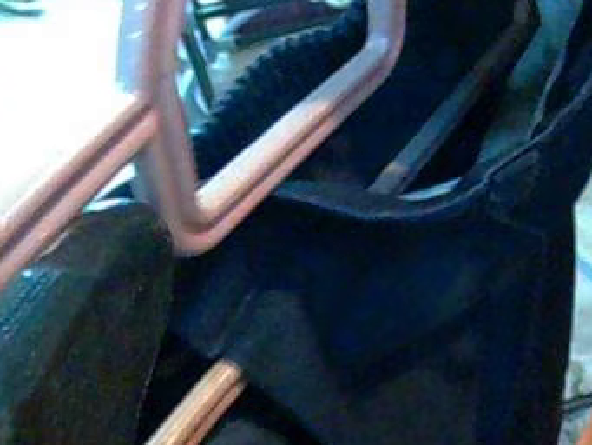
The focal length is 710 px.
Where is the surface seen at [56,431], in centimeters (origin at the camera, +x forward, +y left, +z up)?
(6.7, 2.2, -1.9)

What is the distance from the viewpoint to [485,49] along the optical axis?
0.223 meters

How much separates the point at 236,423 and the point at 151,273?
0.288ft

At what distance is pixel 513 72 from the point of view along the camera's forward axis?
222 mm

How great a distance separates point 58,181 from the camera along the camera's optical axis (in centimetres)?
12.1

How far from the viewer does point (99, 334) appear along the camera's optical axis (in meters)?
0.076

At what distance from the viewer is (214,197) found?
157 mm

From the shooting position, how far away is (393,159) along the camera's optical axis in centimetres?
22.1

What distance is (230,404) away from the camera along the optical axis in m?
0.168

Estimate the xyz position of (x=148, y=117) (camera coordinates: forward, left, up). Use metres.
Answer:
(0.137, 0.028, 0.020)

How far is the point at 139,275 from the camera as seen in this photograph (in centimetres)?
8.7

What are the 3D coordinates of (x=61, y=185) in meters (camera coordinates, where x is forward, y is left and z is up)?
(0.121, 0.039, 0.006)

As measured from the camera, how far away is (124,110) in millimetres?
133
